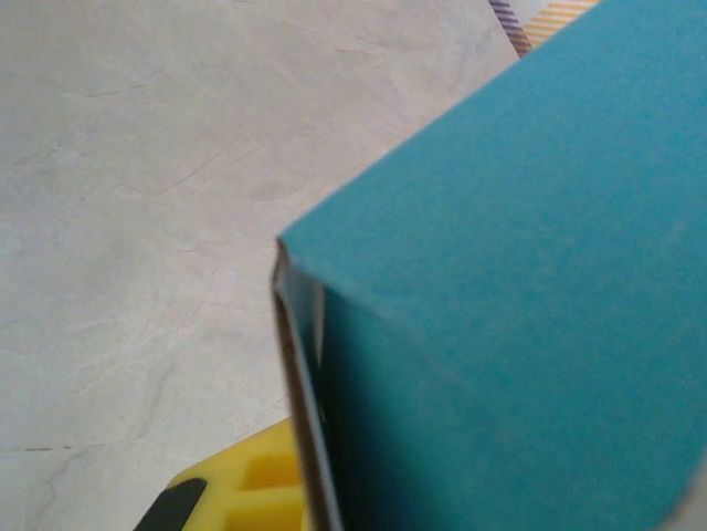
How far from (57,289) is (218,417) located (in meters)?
0.109

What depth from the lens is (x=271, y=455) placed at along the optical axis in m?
0.071

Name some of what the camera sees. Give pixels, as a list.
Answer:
- teal wall (530, 277)

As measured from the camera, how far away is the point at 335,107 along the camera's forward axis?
35.4cm

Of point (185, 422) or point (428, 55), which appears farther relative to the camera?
point (428, 55)

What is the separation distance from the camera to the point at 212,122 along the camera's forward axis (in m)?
0.292

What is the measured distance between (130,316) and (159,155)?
0.102 meters

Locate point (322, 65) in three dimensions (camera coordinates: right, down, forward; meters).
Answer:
(-0.021, -0.167, 0.359)

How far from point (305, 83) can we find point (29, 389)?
0.900 feet

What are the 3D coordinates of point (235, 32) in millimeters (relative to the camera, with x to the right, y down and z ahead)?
(-83, -175, 322)

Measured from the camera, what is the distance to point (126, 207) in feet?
0.818

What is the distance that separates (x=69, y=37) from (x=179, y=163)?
0.096 meters

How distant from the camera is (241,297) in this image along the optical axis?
0.889 ft

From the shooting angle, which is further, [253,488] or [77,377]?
[77,377]

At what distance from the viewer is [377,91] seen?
0.386 m

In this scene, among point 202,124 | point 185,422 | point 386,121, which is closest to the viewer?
point 185,422

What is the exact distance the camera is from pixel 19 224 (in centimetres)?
22.0

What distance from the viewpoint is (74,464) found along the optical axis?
0.676 ft
